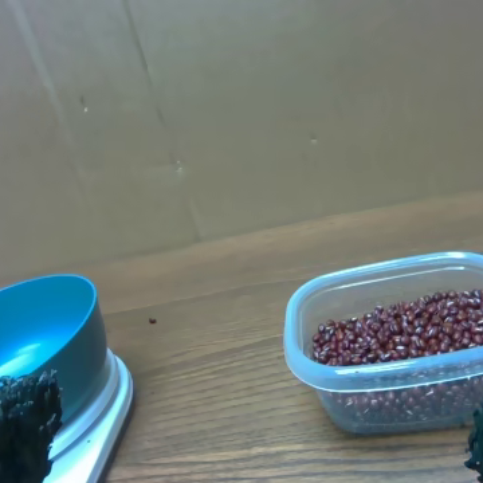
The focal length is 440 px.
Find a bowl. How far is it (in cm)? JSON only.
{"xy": [427, 389], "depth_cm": 25.0}
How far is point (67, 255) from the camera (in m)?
0.672
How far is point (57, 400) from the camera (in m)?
0.095
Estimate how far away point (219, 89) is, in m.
0.558
